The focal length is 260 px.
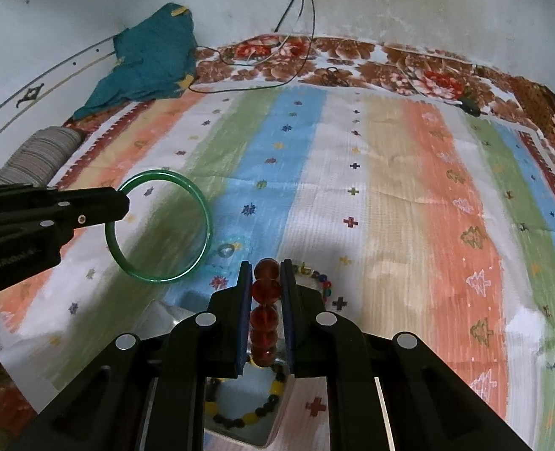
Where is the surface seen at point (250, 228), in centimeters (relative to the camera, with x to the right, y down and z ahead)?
(-3.6, 0.4, 35.3)

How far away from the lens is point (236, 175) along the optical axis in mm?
427

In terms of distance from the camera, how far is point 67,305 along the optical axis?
26.8 cm

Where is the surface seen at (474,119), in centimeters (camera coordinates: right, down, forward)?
(54.0, -27.5, 51.5)

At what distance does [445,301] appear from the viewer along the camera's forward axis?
25.5cm

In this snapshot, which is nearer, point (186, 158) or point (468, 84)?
point (186, 158)

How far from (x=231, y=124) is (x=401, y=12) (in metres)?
0.759

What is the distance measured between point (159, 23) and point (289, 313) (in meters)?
1.238

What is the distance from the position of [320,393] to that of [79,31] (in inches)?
55.43

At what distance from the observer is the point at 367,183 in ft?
1.257

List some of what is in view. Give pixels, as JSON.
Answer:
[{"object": "yellow-and-black bead bracelet", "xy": [249, 410]}, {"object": "red bead bracelet", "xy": [264, 312]}]

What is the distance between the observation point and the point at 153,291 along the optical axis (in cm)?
29.1

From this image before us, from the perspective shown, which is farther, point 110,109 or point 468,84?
point 110,109

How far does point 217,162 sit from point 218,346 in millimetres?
422

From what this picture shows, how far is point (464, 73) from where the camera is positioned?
61.6 cm

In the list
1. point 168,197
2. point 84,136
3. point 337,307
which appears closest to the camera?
point 337,307

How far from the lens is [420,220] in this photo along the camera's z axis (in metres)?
0.329

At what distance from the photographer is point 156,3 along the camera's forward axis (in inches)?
29.73
